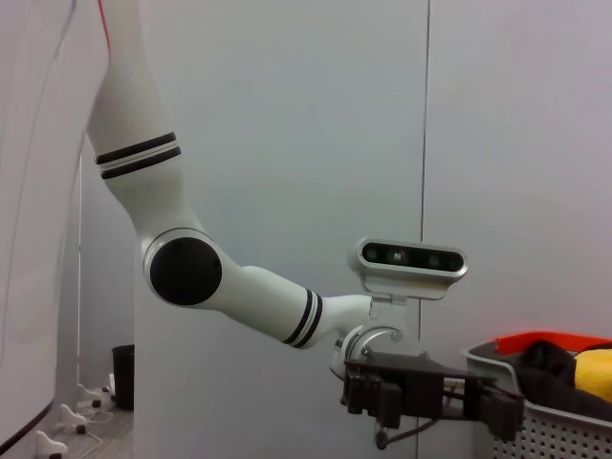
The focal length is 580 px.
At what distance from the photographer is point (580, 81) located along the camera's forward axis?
77.7 centimetres

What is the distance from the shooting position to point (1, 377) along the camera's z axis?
26.7cm

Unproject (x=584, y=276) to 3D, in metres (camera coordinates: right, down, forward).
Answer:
(0.369, 0.061, 0.792)

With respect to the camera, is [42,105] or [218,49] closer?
[42,105]

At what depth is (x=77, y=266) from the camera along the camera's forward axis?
2950 mm

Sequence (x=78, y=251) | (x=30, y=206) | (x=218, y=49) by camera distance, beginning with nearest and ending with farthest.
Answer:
(x=30, y=206) < (x=218, y=49) < (x=78, y=251)

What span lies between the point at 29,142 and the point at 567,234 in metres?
0.70

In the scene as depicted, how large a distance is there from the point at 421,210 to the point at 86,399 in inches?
106.46

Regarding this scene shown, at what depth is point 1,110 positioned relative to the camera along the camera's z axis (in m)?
0.26

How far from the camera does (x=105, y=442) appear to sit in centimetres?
257.6

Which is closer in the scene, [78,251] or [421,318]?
[421,318]

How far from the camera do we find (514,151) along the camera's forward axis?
78.2cm

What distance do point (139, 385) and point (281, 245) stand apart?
268 millimetres

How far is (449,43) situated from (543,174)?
8.48 inches

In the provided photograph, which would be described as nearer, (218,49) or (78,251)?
(218,49)

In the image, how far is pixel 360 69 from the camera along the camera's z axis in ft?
2.53

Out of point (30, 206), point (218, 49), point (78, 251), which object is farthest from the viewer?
point (78, 251)

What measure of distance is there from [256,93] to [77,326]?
100.85 inches

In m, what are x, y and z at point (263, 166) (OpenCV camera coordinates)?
(-0.065, -0.088, 0.776)

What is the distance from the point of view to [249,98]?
0.77 meters

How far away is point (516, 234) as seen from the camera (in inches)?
31.05

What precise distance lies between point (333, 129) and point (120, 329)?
2.63m

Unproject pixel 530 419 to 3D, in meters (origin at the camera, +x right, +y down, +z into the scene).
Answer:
(0.216, 0.186, 0.579)
